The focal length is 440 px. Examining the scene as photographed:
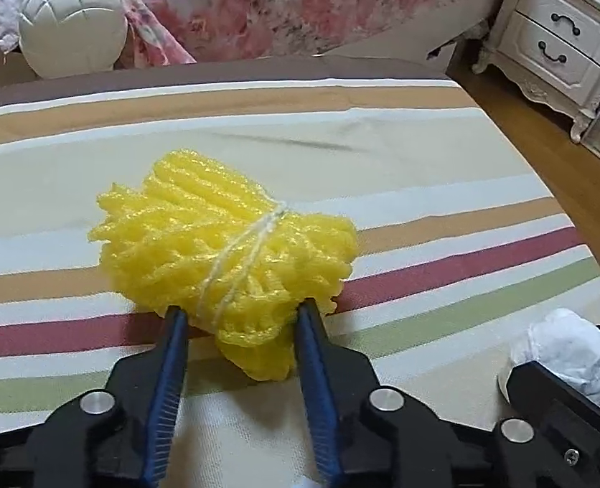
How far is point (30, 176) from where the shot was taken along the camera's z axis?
0.528 feet

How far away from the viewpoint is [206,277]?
11.4cm

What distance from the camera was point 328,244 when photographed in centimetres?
12.5

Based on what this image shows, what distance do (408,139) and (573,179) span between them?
4.778 ft

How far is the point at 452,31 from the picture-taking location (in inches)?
45.46

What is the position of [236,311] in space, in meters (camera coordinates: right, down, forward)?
(-0.016, 0.018, 0.114)

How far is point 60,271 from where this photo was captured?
5.53 inches

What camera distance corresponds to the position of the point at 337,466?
70 millimetres

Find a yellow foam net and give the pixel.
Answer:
(234,258)

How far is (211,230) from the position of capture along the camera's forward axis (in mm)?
120

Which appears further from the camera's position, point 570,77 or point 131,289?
point 570,77

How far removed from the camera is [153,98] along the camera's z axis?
20.2 centimetres

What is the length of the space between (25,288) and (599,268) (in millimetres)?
261

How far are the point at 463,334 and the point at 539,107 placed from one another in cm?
178.2

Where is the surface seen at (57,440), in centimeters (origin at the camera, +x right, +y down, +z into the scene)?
(-4.1, 3.5, 6.3)

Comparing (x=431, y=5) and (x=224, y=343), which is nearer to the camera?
(x=224, y=343)

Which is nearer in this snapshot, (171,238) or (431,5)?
(171,238)

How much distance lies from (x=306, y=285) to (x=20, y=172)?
0.14m
